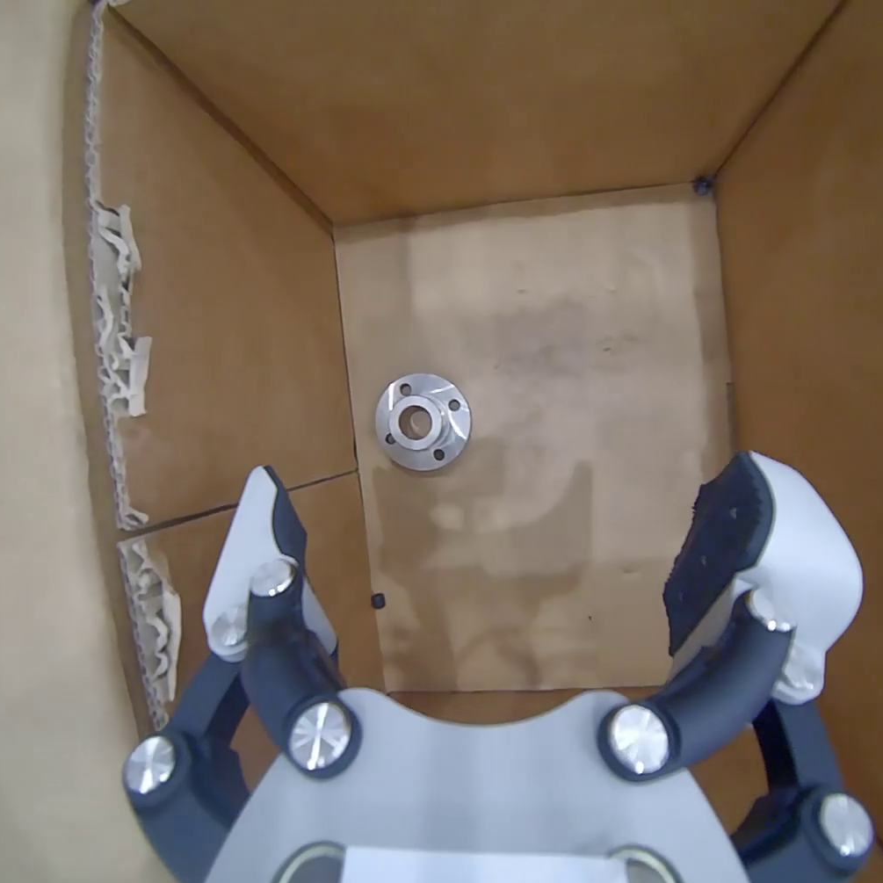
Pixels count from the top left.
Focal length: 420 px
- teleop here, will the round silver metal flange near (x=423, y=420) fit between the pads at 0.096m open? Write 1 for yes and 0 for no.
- 1
